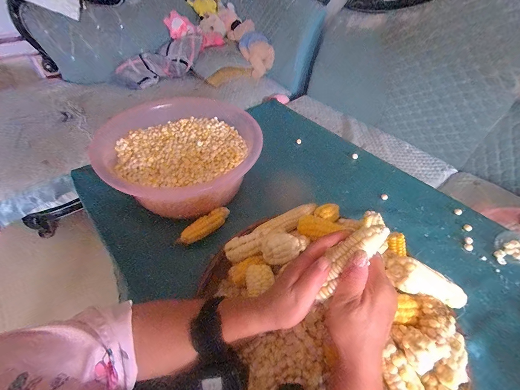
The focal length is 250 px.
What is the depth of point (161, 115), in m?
0.507
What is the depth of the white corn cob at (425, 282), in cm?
34.4
